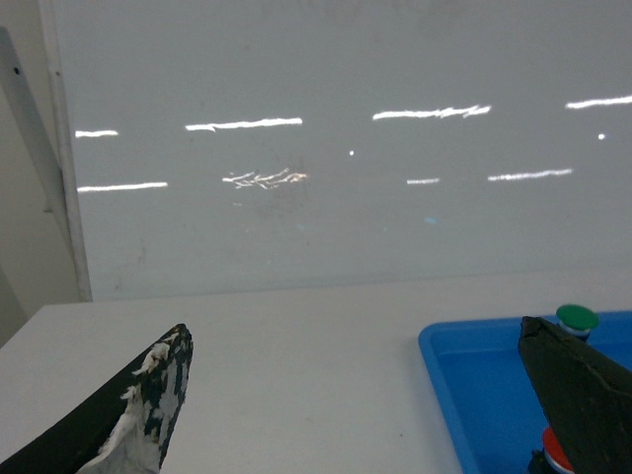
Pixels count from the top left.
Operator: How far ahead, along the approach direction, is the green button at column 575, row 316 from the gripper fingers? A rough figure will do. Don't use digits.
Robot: twenty-three centimetres
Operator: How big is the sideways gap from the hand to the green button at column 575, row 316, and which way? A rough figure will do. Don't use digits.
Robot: right by twenty-five centimetres
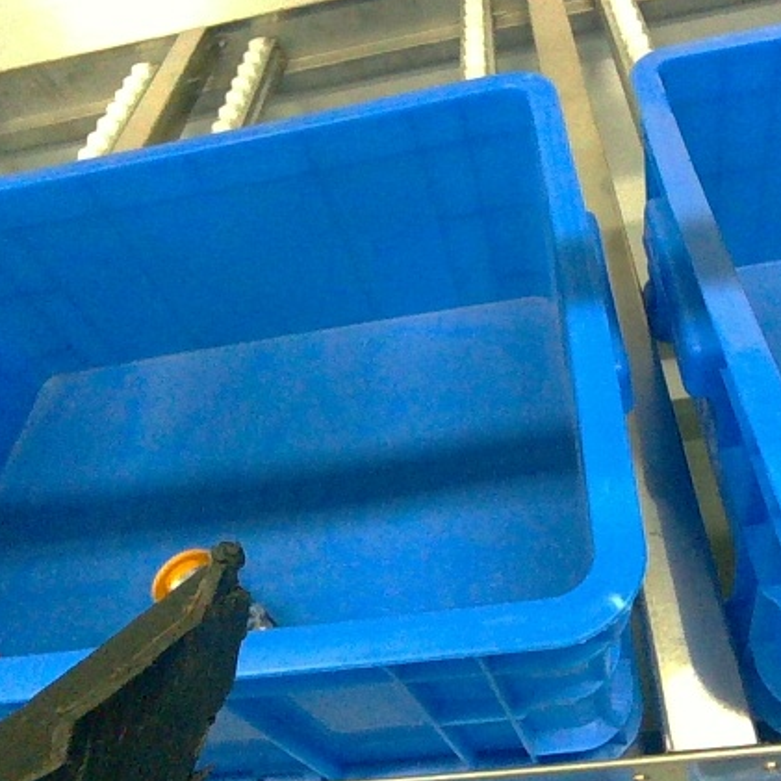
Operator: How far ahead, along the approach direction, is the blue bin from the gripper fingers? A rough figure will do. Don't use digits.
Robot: seven centimetres
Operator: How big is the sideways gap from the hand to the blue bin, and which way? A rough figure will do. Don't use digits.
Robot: left by two centimetres
